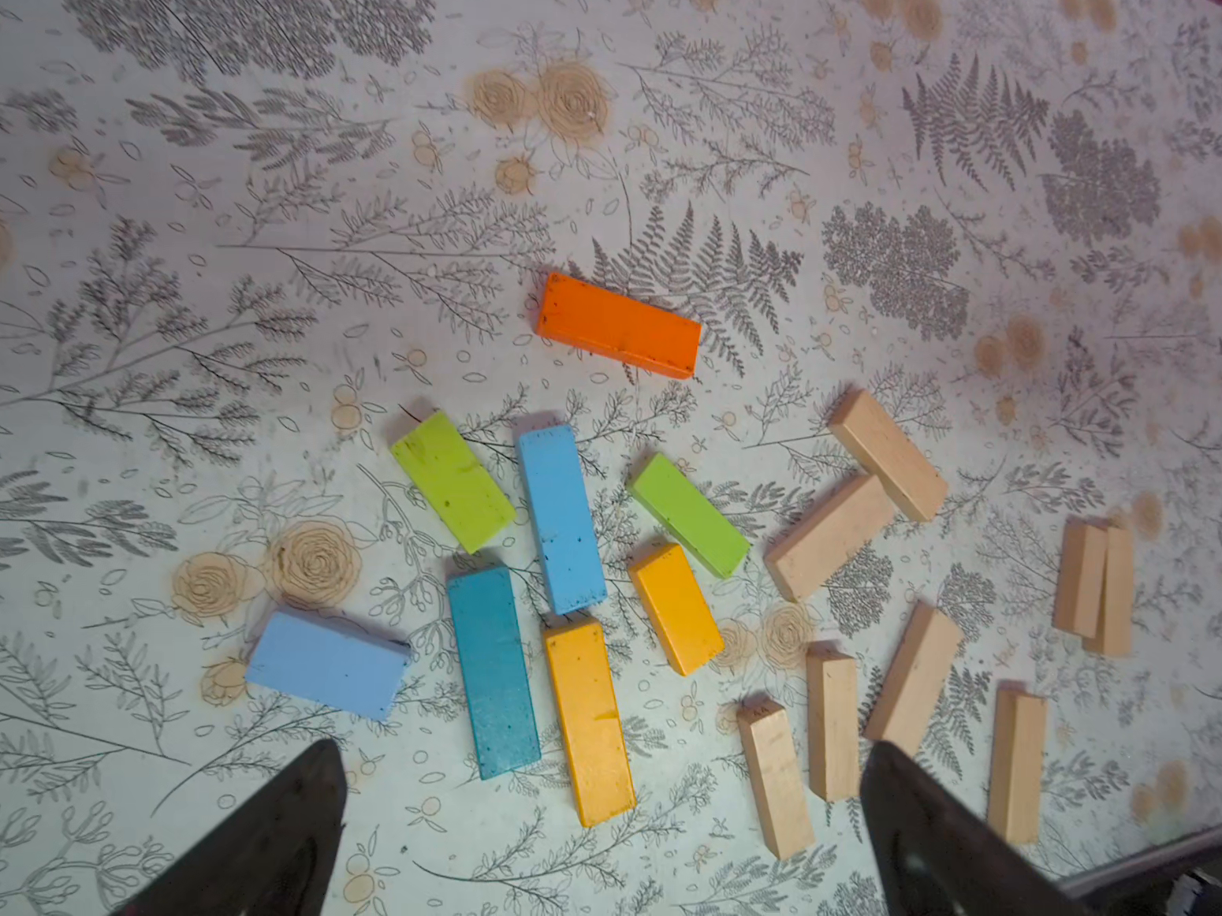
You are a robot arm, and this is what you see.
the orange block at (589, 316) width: 0.031 metres.
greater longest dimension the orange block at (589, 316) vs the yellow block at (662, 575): The orange block.
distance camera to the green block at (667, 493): 0.285 metres.
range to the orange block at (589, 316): 0.273 metres.
